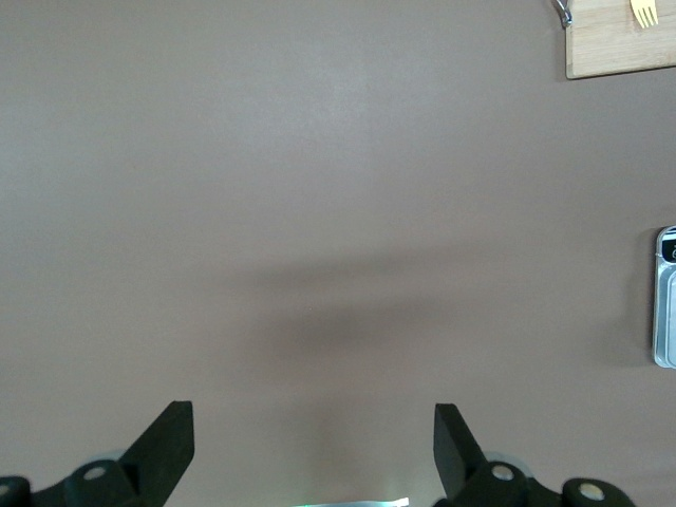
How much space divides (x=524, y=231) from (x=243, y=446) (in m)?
0.521

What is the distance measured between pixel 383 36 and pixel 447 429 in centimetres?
49.8

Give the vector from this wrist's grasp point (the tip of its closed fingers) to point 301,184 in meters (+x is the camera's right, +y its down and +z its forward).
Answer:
(-0.042, -0.160, 0.379)

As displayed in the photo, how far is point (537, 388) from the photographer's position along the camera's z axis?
600 mm

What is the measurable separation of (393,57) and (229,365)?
47.8 centimetres

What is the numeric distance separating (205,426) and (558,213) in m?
0.596

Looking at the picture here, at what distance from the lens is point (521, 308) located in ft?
1.886

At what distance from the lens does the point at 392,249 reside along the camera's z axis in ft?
1.837

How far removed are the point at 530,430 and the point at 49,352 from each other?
2.394 ft

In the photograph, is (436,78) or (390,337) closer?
(436,78)

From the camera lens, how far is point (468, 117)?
0.522m

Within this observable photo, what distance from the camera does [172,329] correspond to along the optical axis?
589 millimetres

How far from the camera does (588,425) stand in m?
0.611

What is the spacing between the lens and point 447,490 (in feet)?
0.428

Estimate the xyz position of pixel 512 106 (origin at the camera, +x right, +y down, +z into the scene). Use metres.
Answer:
(0.219, -0.194, 0.518)

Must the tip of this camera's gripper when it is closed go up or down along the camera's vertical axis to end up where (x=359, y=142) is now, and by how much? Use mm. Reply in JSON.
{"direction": "up", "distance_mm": 213}

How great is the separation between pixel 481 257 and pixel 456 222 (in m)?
0.060

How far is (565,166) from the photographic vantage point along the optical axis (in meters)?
0.533

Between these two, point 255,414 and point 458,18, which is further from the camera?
point 255,414

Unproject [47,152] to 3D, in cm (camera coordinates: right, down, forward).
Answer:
(-39.1, -14.0, 53.9)

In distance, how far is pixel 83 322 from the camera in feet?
1.935

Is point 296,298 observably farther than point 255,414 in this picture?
No

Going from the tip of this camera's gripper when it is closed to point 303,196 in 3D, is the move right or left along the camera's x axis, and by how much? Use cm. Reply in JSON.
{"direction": "left", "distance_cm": 4.0}

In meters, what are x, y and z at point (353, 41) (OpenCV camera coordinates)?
(0.015, -0.269, 0.505)

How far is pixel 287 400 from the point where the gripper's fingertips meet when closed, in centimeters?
47.6
